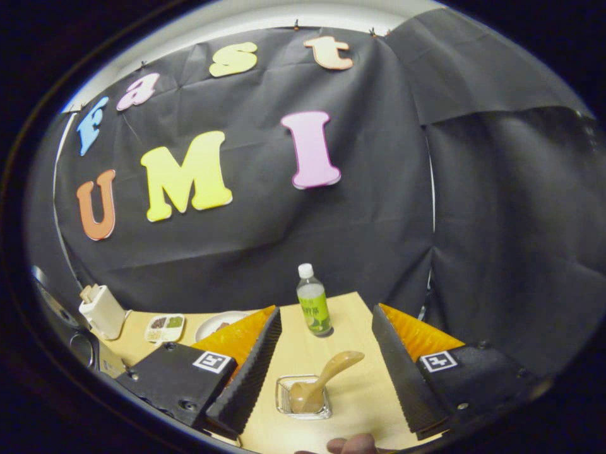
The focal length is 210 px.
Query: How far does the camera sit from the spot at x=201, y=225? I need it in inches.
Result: about 26.5 in
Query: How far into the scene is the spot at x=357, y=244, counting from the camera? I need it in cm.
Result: about 74.1 cm
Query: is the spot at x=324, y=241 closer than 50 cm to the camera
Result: nope
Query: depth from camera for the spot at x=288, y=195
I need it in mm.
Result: about 691 mm
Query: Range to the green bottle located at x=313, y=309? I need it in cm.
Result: about 41.0 cm
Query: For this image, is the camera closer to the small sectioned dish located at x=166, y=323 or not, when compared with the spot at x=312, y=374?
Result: nope
